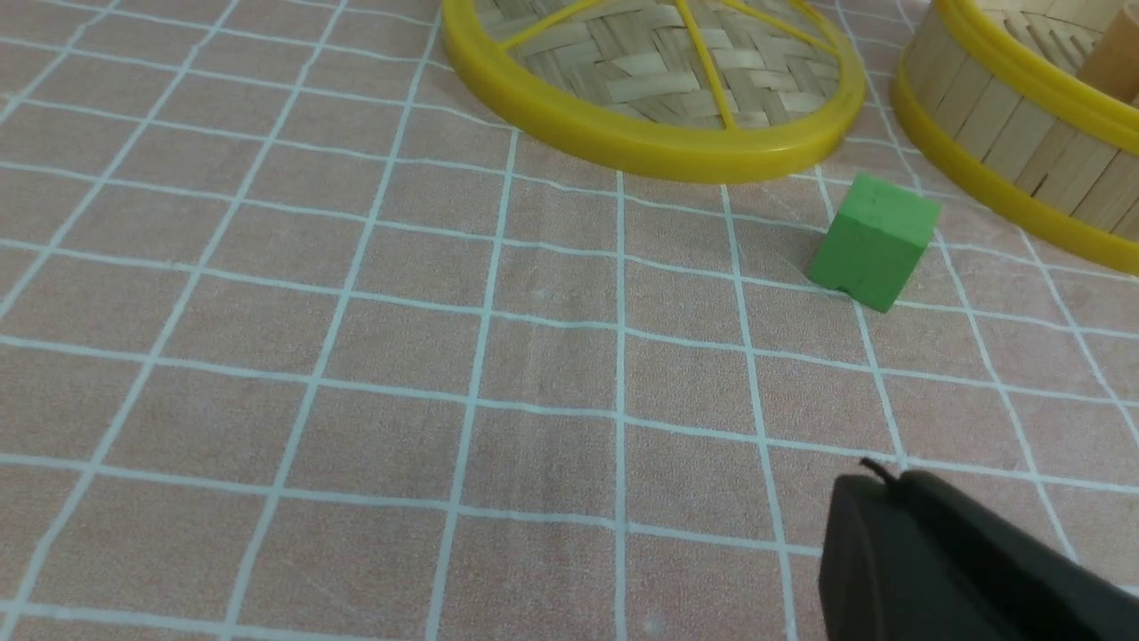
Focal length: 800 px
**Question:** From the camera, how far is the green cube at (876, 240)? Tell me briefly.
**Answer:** The depth of the green cube at (876, 240) is 30.7 centimeters.

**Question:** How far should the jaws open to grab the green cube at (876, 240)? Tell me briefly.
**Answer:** Measured across, the green cube at (876, 240) comes to 3.5 centimeters.

